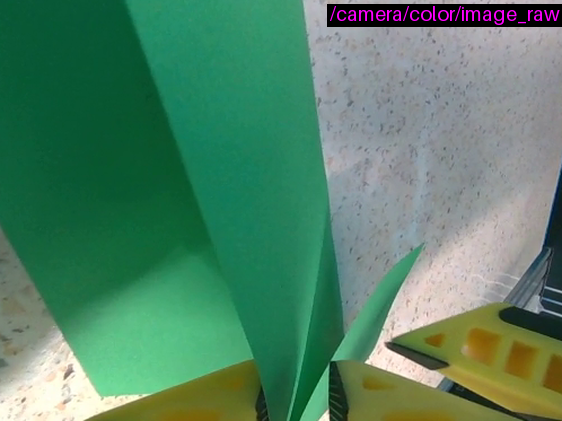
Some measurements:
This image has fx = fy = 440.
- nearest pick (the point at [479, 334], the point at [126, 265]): the point at [126, 265]
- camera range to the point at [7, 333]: 9cm
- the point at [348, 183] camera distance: 17cm
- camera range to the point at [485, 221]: 32cm
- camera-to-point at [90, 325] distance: 10cm
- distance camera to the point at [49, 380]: 10cm
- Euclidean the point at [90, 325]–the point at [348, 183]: 11cm
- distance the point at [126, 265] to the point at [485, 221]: 29cm
